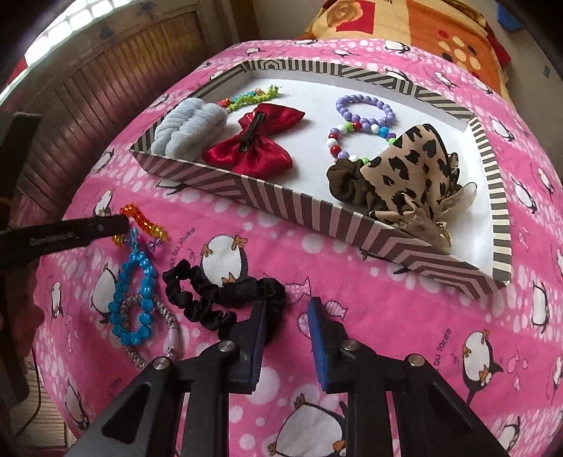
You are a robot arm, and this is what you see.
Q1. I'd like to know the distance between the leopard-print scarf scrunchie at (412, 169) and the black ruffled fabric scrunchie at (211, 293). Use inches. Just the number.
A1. 5.1

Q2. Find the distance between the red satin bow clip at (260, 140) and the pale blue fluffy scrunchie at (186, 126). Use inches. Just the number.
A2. 2.7

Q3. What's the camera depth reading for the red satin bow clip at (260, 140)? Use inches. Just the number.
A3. 6.6

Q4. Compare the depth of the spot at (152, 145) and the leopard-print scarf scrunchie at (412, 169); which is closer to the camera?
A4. leopard-print scarf scrunchie at (412, 169)

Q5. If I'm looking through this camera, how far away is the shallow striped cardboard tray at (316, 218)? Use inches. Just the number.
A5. 4.8

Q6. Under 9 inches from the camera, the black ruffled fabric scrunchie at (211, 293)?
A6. Yes.

